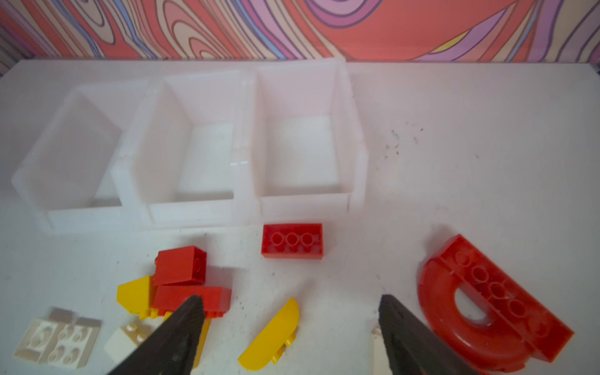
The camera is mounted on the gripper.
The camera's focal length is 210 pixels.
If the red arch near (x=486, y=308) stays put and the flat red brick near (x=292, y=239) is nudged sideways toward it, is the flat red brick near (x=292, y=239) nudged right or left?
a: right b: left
a
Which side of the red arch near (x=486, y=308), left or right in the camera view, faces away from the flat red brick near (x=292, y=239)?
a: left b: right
b
